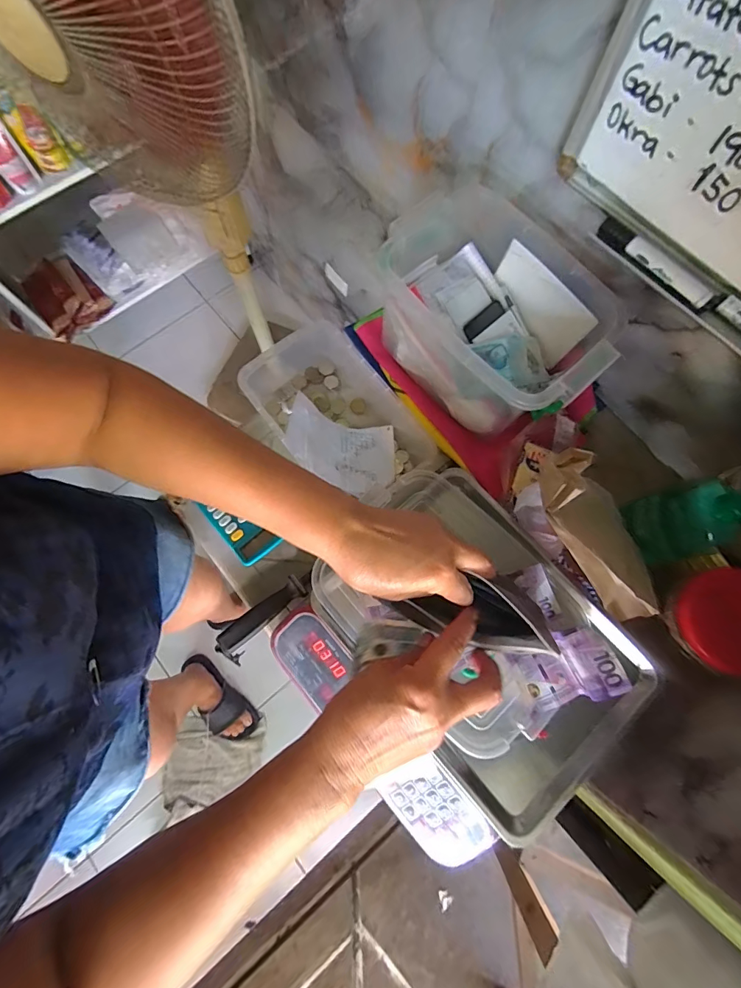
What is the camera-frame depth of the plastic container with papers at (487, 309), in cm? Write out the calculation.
Edges: (394, 221), (574, 400)
Real size parallel to the image plane ≈ 33.7 cm
Size in the image = √((574 − 394)² + (400 − 221)²) = 254 px
Focal length ≈ 420 px
Depth = focal length × real size / size in the image = 420 × 33.7 / 254 = 55.7 cm
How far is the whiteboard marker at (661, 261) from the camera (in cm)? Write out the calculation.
Edges: (601, 223), (710, 304)
Real size parallel to the image plane ≈ 14.0 cm
Size in the image = √((710 − 601)² + (304 − 223)²) = 136 px
Depth = focal length × real size / size in the image = 420 × 14.0 / 136 = 43.2 cm
